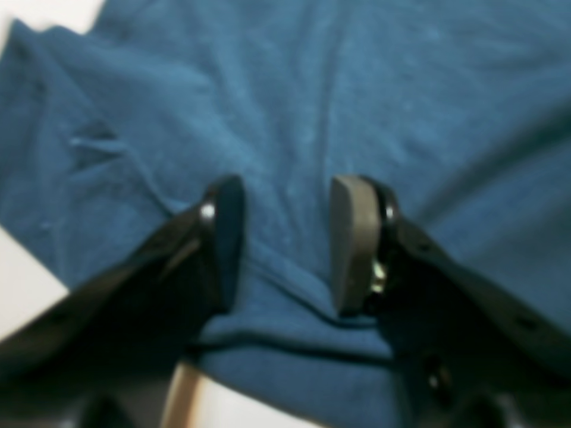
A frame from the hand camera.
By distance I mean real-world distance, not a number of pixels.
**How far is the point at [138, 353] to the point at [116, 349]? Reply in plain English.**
In the real scene, the point at [138, 353] and the point at [116, 349] are separated by 0.7 centimeters, point to point.

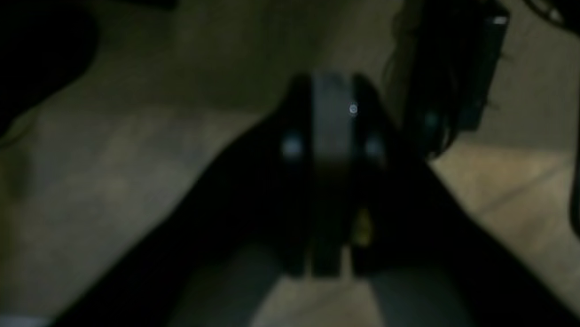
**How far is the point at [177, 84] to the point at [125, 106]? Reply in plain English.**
In the real scene, the point at [177, 84] and the point at [125, 106] are separated by 10.1 centimeters, point to point.

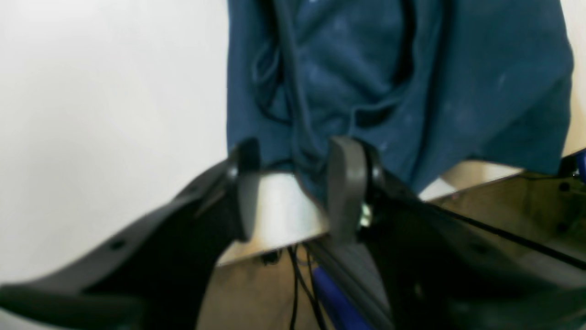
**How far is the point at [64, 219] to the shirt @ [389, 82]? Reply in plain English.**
In the real scene, the point at [64, 219] and the shirt @ [389, 82] are separated by 18.6 centimeters, point to point.

